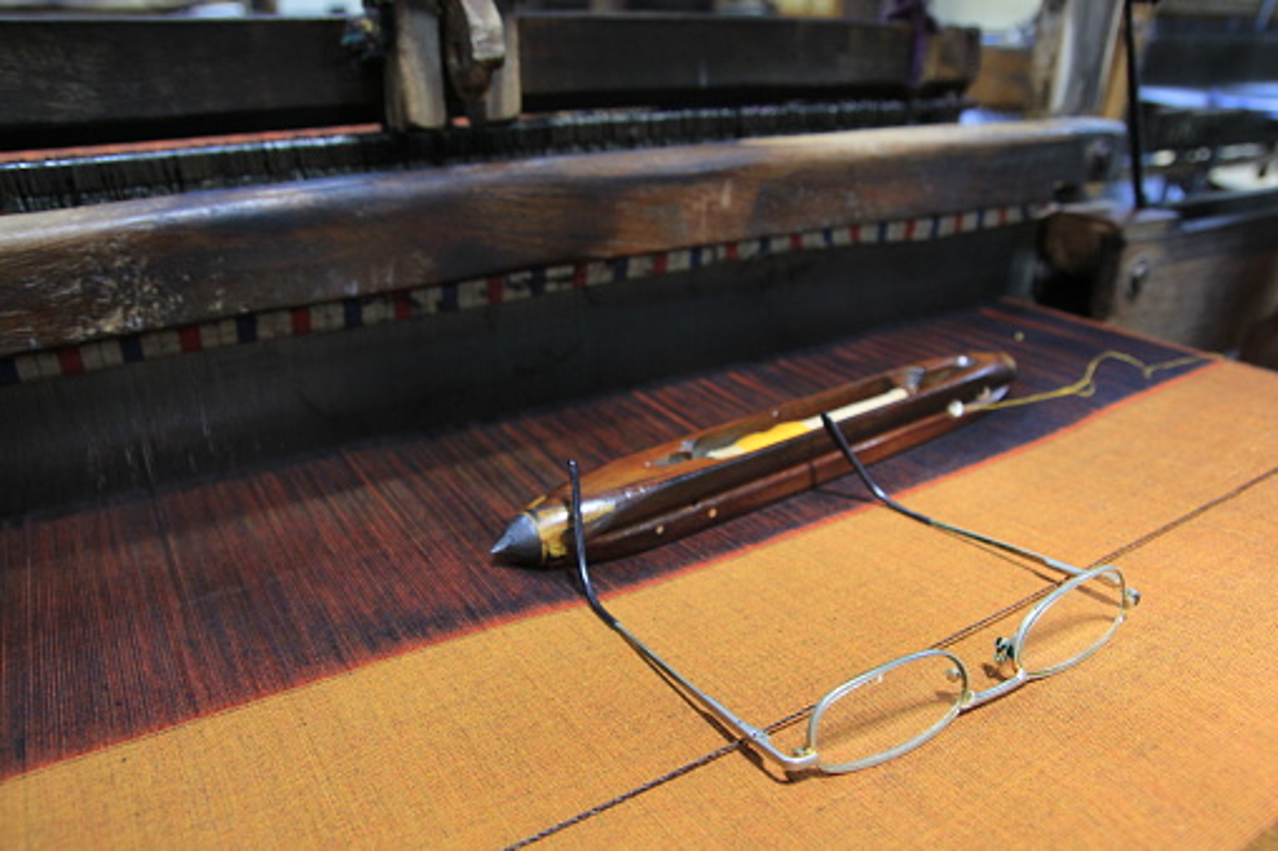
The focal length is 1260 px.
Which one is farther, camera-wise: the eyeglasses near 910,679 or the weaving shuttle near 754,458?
The weaving shuttle
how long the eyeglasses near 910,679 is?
~15.3 cm
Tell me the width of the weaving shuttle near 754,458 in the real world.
~3.4 cm
